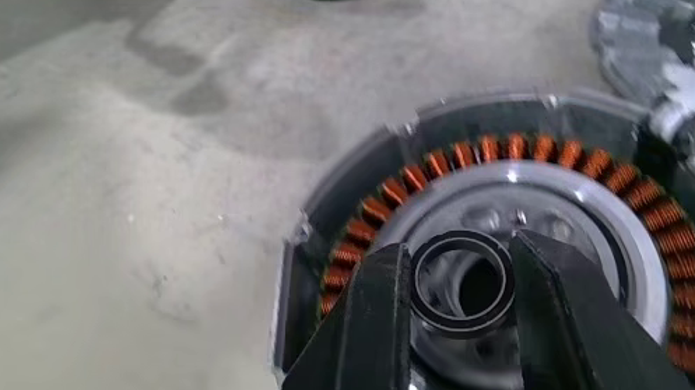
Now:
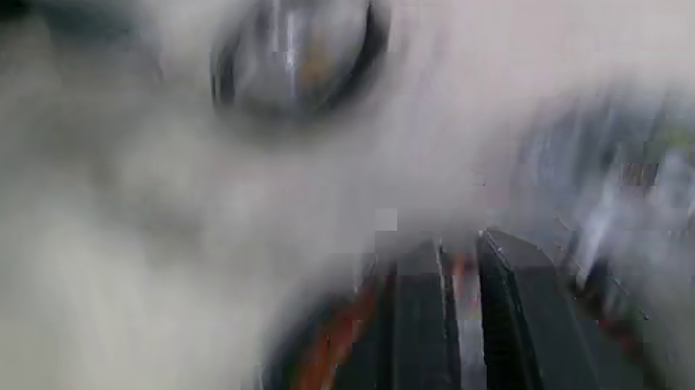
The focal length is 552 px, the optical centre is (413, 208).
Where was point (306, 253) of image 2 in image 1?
[348, 113]
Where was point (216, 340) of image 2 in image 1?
[248, 192]
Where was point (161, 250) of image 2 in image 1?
[191, 102]
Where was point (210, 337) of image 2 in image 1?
[242, 189]
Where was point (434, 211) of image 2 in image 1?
[490, 78]
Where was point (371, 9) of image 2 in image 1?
out of view
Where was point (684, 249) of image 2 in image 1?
out of view
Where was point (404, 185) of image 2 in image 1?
[458, 50]
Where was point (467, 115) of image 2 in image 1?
out of view
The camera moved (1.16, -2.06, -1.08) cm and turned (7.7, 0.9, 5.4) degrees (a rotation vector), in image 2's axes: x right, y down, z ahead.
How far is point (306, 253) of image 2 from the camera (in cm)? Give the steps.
Same point in image 1: (348, 113)
Lens distortion: small
Corrected for the turn = (348, 113) rotated by (-7.7, -0.9, -5.4) degrees = (335, 195)
Parallax in y = 195 - 253 = -58 px
Pixels from centre = 195 - 208 = -13 px
Depth = (focal length * move down - pixels from centre * move ahead) / parallax = (552 * (-2.06) - (-13) * (-1.08)) / (-58) = (-1137.12 - 14.04) / (-58) = -1151.16 / (-58) = 19.8 cm
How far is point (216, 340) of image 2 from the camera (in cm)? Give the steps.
Same point in image 1: (248, 192)
Lens distortion: small
Corrected for the turn = (248, 192) rotated by (-7.7, -0.9, -5.4) degrees = (240, 283)
Parallax in y = 283 - 340 = -57 px
Pixels from centre = 283 - 208 = 75 px
Depth = (focal length * move down - pixels from centre * move ahead) / parallax = (552 * (-2.06) - 75 * (-1.08)) / (-57) = (-1137.12 - (-81)) / (-57) = -1056.12 / (-57) = 18.5 cm
